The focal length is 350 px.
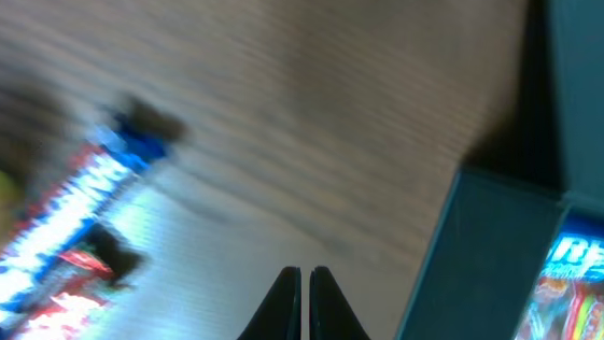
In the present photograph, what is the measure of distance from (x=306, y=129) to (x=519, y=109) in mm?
155

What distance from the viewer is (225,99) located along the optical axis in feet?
0.653

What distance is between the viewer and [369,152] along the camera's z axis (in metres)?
0.226

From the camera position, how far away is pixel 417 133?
9.08 inches

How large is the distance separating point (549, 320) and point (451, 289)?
8.9 cm

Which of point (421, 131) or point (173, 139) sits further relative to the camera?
point (421, 131)

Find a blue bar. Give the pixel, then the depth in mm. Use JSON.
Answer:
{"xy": [74, 203], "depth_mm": 175}

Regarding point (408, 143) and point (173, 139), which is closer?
point (173, 139)

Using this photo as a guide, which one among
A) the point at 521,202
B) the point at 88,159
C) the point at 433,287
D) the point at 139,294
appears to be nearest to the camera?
the point at 88,159

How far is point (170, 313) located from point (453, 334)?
0.585 ft

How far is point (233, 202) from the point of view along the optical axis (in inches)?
8.41

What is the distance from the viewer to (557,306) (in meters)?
0.249

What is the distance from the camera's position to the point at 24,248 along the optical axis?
175 millimetres

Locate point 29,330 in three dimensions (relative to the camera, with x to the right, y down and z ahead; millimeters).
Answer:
(-143, 84, 184)

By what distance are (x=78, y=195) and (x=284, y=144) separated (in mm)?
112

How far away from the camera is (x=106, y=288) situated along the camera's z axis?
0.197m

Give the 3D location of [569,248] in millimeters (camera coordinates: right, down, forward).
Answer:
(175, 51, 228)

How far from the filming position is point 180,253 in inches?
8.41
